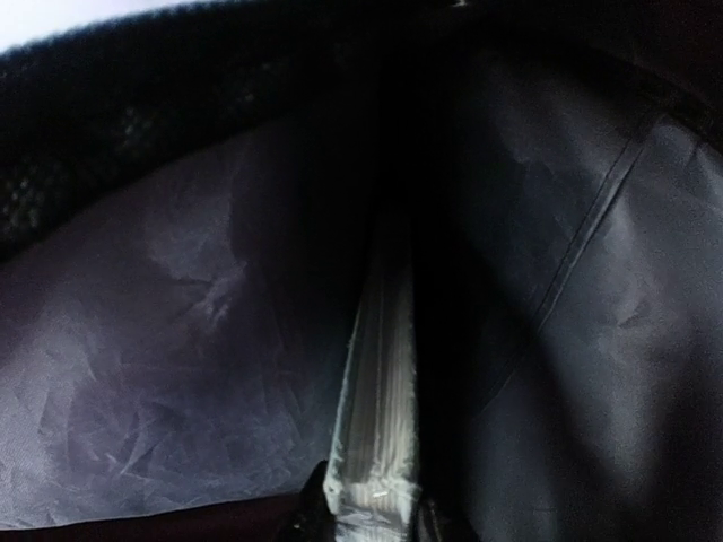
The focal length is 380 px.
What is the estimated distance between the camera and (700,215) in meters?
0.09

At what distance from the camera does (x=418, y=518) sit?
0.229ft

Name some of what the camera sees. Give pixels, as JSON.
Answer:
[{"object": "white-paged book", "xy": [379, 374]}]
